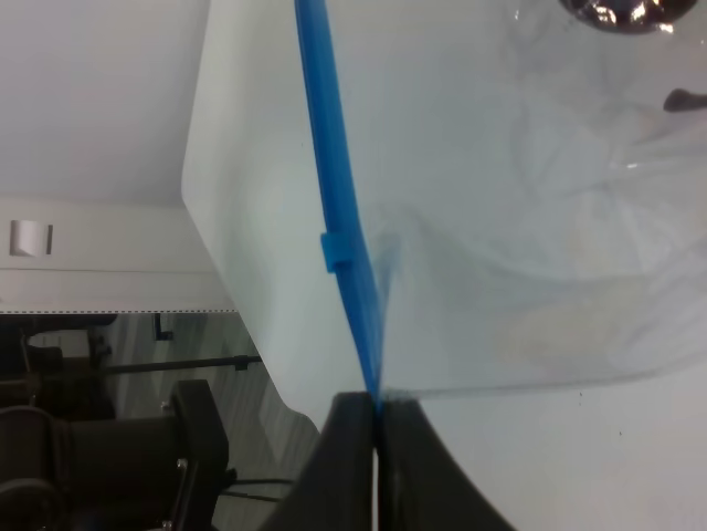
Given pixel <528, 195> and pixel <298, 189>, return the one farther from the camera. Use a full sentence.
For pixel <528, 195> versus pixel <298, 189>, the deeper object is pixel <298, 189>.
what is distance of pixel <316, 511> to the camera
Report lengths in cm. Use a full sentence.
From the viewpoint of this photo, pixel <316, 511> is 8.1 cm away.
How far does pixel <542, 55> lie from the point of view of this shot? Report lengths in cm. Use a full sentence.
The distance between the camera and pixel <542, 55> comes out to 29.5 cm.
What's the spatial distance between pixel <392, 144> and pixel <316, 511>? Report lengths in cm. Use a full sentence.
A straight line from pixel <392, 144> to pixel <316, 511> would be 32.9 cm long.
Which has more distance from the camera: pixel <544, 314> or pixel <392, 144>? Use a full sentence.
In terms of distance to the camera, between pixel <392, 144> and pixel <544, 314> the larger belongs to pixel <392, 144>.
